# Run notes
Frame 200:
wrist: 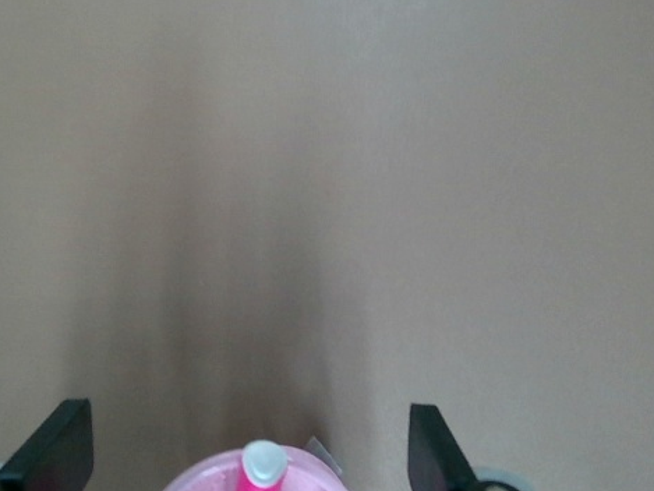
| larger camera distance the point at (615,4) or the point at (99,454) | point at (615,4) |
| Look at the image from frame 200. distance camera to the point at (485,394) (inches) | 12 |
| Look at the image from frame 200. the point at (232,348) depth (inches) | 12 |
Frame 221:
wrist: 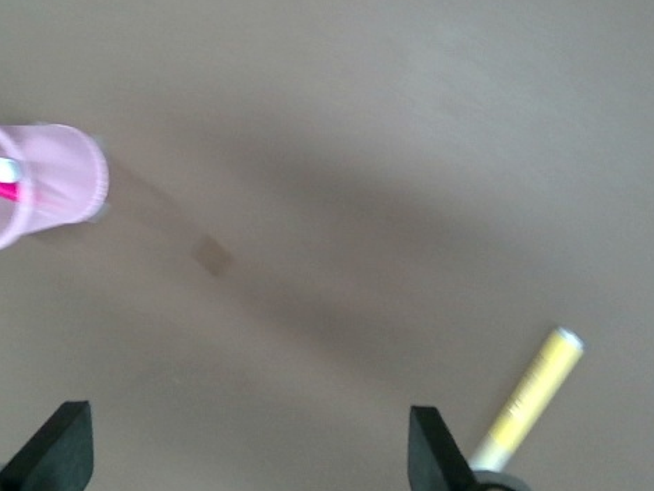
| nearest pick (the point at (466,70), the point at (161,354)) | point at (466,70) |
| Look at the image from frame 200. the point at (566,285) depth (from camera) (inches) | 12 |
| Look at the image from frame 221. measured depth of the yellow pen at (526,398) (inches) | 16 |
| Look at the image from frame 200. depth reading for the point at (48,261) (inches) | 12 |
